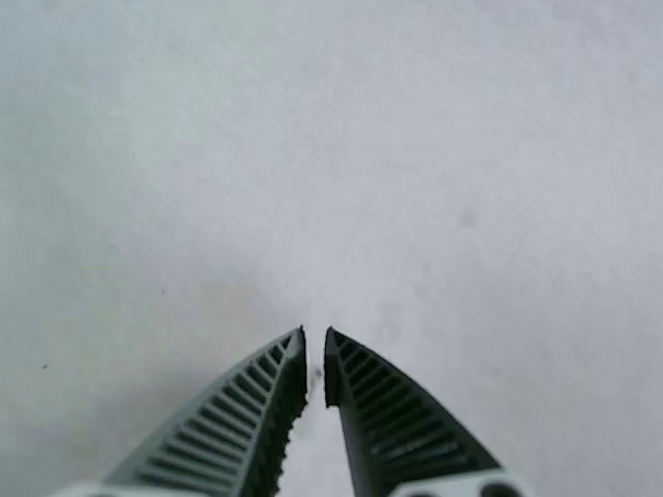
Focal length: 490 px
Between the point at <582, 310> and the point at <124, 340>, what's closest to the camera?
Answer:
the point at <124, 340>
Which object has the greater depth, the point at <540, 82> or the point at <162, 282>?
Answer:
the point at <540, 82>
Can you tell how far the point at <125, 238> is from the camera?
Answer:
around 7.1 inches
